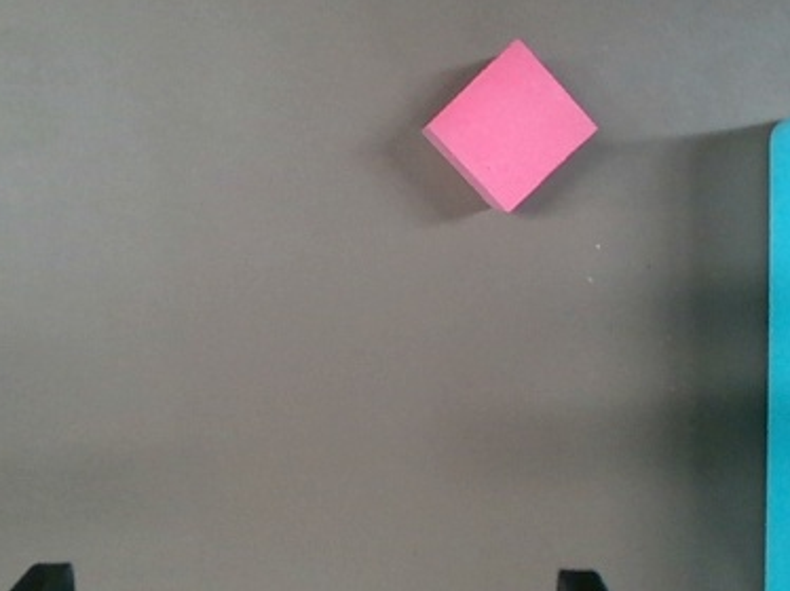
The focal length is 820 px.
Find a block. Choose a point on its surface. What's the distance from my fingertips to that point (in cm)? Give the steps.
Where the fingertips would meet: pixel (323, 587), depth ≈ 16.4 cm
Block: pixel (514, 123), depth ≈ 40.5 cm
Forward = object depth − fingertip depth = 40.5 − 16.4 = 24.1 cm
Right of the fingertips ≈ 7.9 cm
Down from the fingertips ≈ -14.2 cm
Distance = √(forward² + right² + down²) = √(24.1² + 7.9² + (-14.2)²) = 29.1 cm
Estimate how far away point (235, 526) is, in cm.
48.8
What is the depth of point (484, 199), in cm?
46.0
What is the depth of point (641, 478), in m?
0.483
